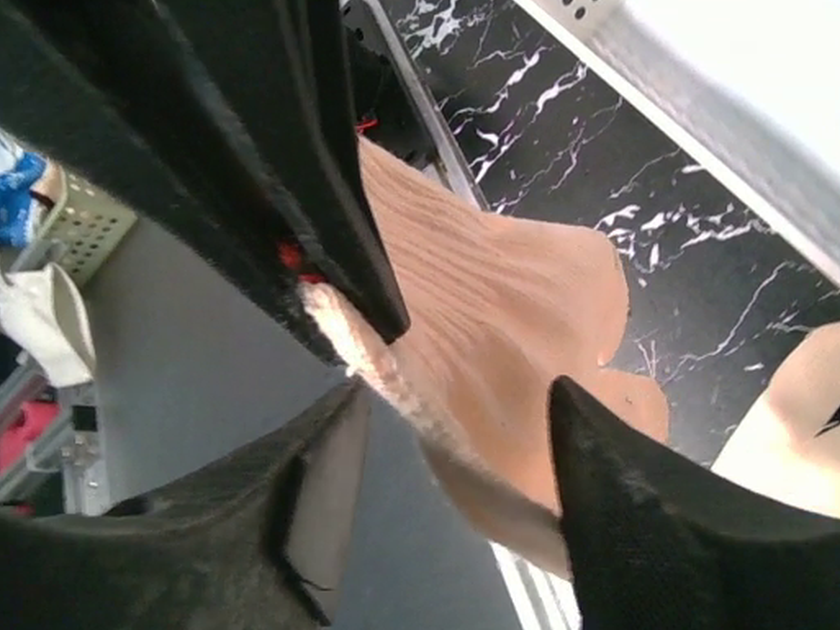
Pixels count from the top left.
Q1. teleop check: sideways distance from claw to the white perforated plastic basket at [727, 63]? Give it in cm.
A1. 14.7 cm right

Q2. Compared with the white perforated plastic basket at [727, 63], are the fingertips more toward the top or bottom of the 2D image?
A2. bottom

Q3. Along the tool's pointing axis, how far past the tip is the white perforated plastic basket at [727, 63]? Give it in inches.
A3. 10.0 in

